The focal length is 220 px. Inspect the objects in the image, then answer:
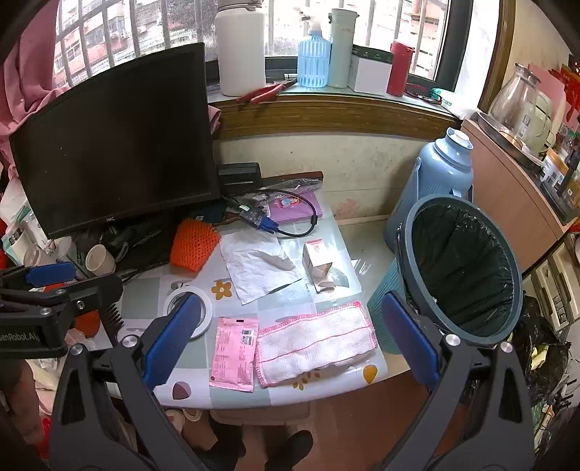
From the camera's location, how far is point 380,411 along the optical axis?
2.534ft

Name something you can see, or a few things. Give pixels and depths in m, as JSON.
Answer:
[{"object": "lined bin", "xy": [460, 268], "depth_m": 0.383}]

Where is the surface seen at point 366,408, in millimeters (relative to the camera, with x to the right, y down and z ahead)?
(369, 857, 793)

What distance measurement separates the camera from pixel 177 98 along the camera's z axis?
27.9 cm

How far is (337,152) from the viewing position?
21.03 inches

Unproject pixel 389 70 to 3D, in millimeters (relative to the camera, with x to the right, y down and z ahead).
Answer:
(229, -374, 377)

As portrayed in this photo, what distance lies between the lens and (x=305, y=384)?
29.5 centimetres

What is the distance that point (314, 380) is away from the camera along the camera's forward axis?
0.983 ft

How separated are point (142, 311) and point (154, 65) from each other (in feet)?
1.49

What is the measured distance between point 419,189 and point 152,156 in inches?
21.75

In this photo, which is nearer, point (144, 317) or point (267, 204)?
point (144, 317)

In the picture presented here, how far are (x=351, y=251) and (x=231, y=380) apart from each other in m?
0.46

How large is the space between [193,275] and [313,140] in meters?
0.40

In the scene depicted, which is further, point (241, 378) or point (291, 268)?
point (291, 268)

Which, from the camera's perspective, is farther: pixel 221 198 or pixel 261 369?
pixel 221 198

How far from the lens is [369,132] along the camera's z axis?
48.0cm

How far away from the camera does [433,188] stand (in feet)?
1.35

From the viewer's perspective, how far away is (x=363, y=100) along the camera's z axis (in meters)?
0.42
